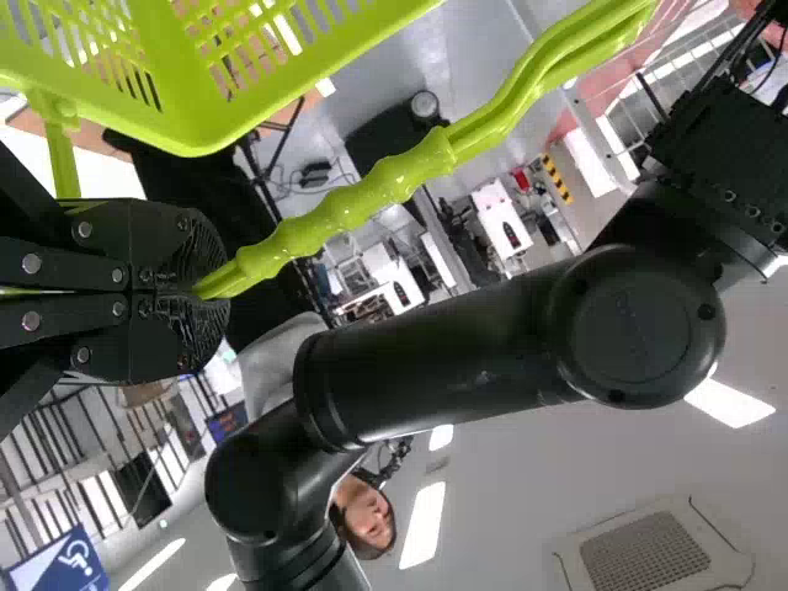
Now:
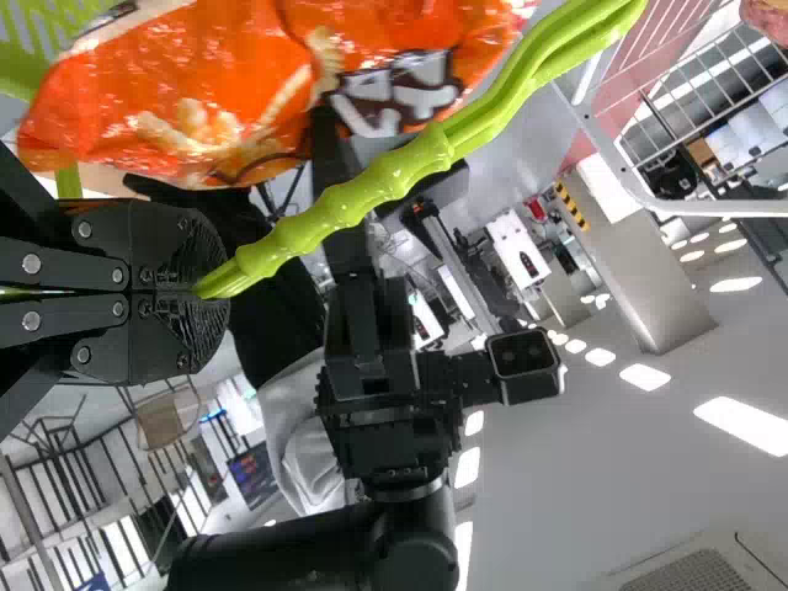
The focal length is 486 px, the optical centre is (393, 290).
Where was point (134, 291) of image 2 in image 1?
on the gripper
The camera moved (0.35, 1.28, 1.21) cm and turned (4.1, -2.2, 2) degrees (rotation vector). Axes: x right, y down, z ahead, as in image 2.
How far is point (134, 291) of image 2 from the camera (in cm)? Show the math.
Match in image 1: it moves with the camera, so can't triangulate
Depth by eye ~ 16.3 cm
